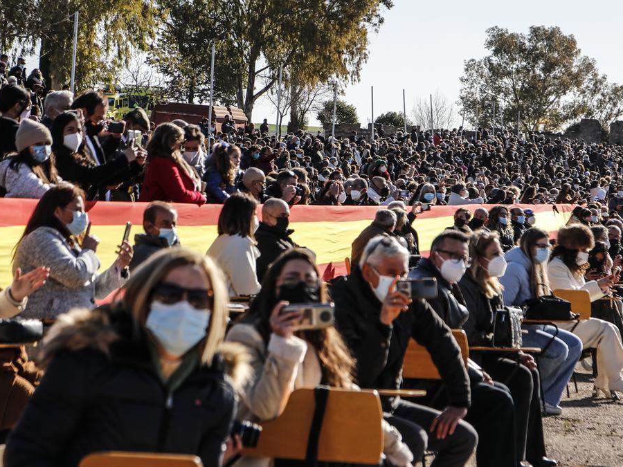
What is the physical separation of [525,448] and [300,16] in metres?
49.0

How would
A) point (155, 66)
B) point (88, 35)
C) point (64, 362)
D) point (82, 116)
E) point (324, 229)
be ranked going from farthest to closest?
1. point (155, 66)
2. point (88, 35)
3. point (324, 229)
4. point (82, 116)
5. point (64, 362)

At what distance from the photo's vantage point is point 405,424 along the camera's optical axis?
5.10 m

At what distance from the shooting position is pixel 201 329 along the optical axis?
10.5ft

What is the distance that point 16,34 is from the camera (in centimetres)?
3793

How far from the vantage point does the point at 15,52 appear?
38847mm

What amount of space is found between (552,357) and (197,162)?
3875 mm

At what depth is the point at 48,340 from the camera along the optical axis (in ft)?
10.3

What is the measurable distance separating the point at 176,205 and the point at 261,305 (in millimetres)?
4155

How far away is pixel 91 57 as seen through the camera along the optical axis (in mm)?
38007

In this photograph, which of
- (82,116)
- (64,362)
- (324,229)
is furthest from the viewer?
(324,229)

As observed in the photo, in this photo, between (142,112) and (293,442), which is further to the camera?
(142,112)

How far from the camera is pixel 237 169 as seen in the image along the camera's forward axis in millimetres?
10261

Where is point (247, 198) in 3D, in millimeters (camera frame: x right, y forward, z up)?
(-466, 7310, 257)

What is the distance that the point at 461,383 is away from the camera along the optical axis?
548cm

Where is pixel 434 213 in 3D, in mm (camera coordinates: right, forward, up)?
(1858, 15101, 304)

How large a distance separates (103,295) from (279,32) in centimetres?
4935

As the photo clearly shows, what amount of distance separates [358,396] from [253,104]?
5249cm

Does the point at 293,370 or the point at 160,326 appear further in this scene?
the point at 293,370

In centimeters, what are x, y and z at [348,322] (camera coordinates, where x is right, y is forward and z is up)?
(19, 504, -45)

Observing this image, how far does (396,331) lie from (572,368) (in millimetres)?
3685

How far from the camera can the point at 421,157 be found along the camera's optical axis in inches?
1287

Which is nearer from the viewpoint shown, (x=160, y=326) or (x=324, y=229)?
(x=160, y=326)
